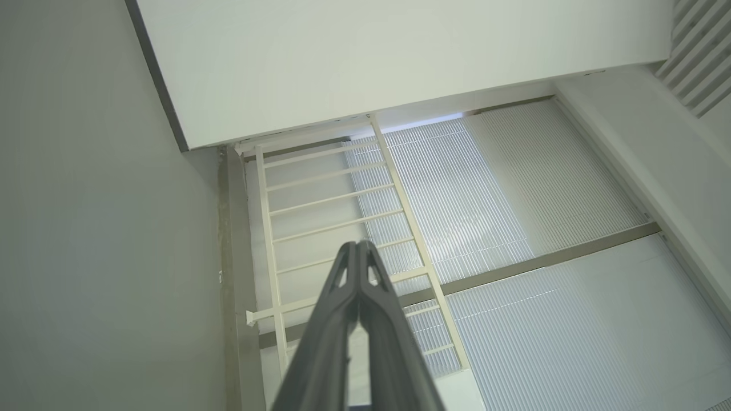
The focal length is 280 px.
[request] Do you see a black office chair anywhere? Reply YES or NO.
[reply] NO
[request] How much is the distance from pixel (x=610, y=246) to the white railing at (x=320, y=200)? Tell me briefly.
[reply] Close to 1.36 metres.
